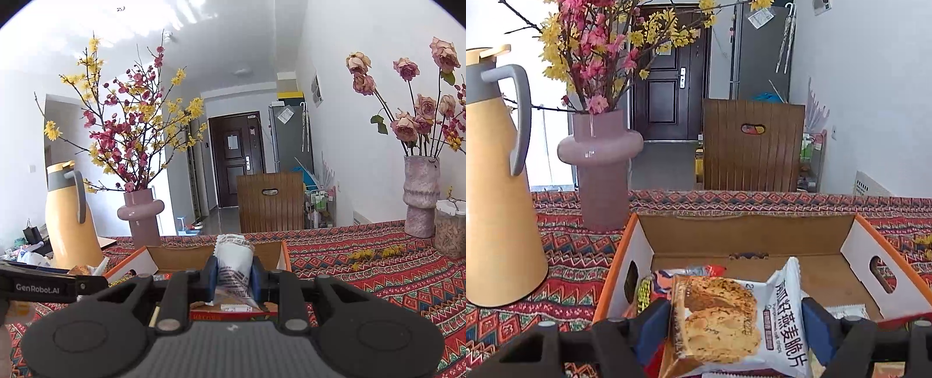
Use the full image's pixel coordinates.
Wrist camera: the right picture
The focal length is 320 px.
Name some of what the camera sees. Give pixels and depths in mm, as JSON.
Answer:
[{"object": "oat crisp packet", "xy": [740, 326], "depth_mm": 130}, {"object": "cardboard box", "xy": [753, 236], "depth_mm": 443}]

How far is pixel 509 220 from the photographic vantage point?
330mm

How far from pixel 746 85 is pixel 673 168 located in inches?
47.89

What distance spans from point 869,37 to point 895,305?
1551 millimetres

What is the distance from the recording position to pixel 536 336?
0.267 ft

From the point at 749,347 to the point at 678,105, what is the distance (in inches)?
186.35

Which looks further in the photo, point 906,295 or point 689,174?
point 689,174

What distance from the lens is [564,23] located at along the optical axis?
33.1 cm

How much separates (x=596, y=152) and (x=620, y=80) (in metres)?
0.121

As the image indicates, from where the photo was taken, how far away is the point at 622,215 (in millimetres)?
552

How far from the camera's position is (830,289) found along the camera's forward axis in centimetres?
37.7

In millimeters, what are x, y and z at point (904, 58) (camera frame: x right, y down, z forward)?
(841, -584, 1079)

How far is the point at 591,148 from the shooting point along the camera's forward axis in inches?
18.87

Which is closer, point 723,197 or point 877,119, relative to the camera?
point 723,197

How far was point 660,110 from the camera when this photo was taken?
4689 mm

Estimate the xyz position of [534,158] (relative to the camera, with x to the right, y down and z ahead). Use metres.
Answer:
(-1.493, -0.307, 2.654)

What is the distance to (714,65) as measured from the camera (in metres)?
4.450

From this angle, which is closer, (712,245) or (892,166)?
(712,245)
